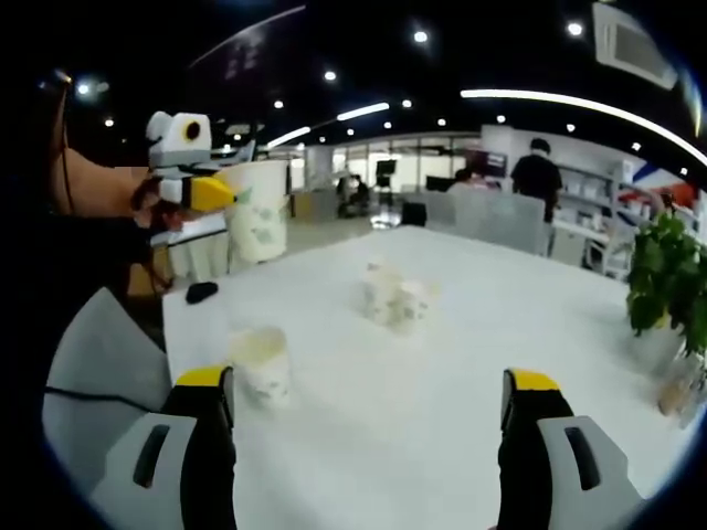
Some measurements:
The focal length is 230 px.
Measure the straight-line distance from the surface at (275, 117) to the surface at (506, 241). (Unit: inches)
207.8 inches.

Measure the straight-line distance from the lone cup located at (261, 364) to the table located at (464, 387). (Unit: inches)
10.1 inches.

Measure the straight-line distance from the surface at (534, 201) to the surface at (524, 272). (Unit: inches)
17.9 inches.

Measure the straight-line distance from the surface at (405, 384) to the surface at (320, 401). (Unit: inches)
4.5 inches.

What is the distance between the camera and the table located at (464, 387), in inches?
10.6 inches.

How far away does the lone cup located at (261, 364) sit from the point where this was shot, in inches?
7.9 inches.

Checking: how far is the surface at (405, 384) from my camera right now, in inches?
11.1 inches.

